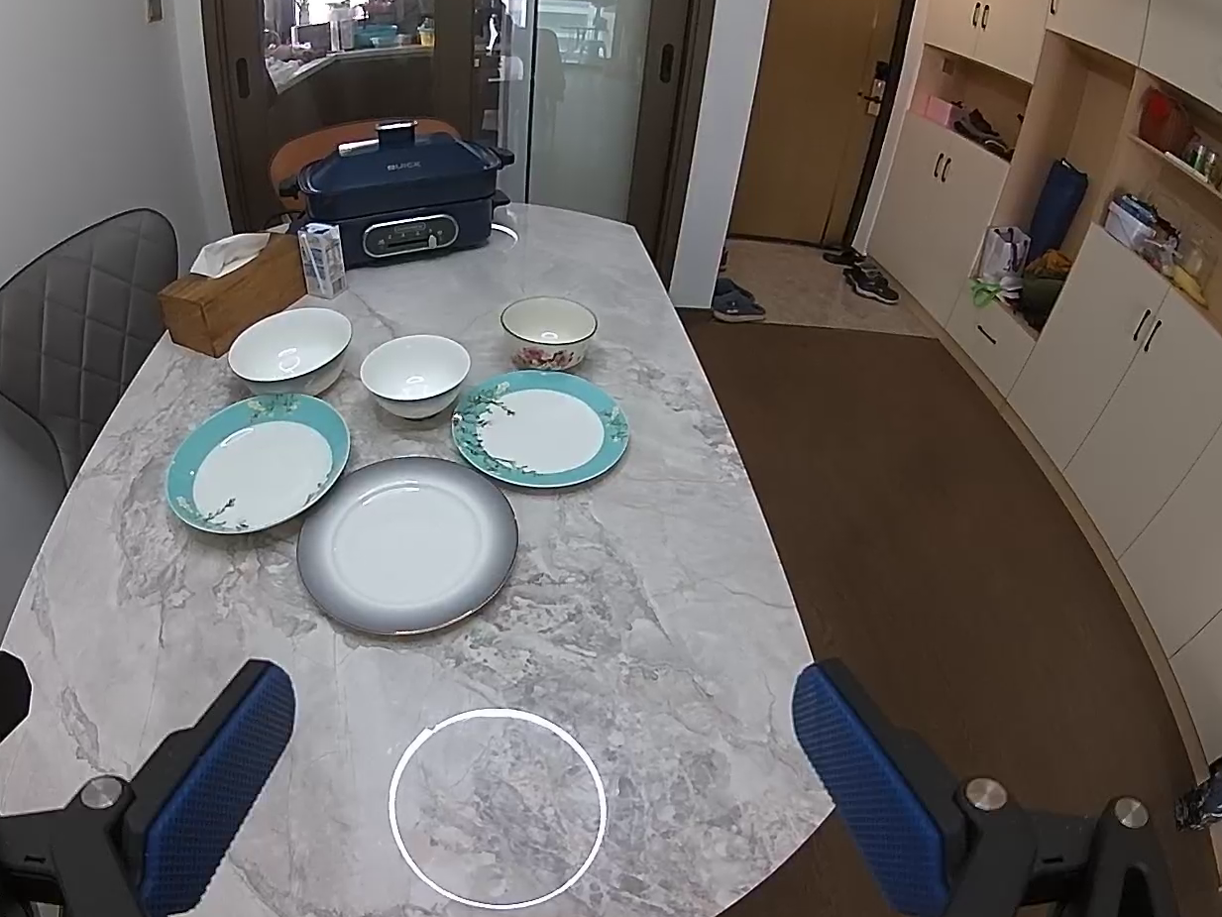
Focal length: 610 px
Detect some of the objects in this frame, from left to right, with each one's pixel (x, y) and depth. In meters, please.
wooden tissue box: [205, 315]; 0.705 m
teal rimmed plate: [258, 463]; 0.618 m
orange chair: [293, 155]; 1.143 m
white bowl: [297, 350]; 0.734 m
gray rimmed plate: [405, 545]; 0.545 m
white bowl: [411, 377]; 0.684 m
teal rimmed plate: [530, 428]; 0.675 m
white bowl: [548, 332]; 0.744 m
shoe: [865, 282]; 2.740 m

